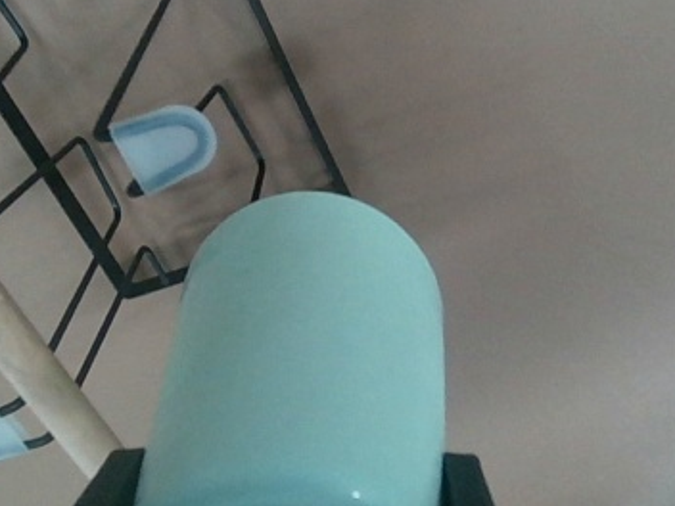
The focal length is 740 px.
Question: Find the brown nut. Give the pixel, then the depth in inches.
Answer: This photo doesn't show any brown nut.

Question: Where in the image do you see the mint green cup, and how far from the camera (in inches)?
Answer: (296, 426), 5.0 inches

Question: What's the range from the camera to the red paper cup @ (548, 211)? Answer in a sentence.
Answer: No red paper cup in view, so I can't say.

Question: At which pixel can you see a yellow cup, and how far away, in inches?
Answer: I can't see the yellow cup here.

